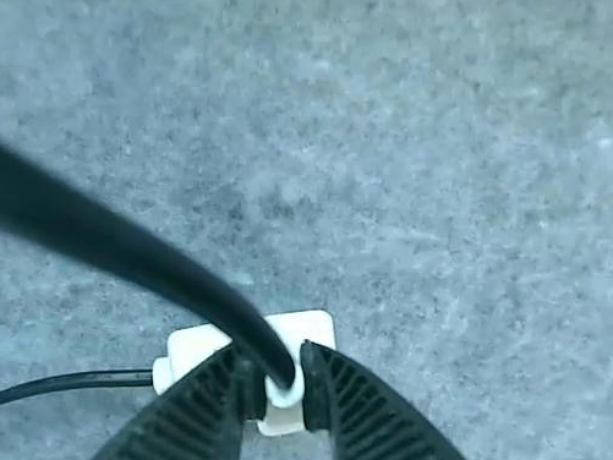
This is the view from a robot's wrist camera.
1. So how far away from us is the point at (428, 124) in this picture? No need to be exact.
17 centimeters
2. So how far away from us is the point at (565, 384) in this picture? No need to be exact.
16 centimeters
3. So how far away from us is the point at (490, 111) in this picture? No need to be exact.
17 centimeters
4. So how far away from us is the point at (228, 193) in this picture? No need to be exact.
18 centimeters
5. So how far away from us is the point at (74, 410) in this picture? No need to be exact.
19 centimeters
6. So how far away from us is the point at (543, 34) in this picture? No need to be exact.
17 centimeters
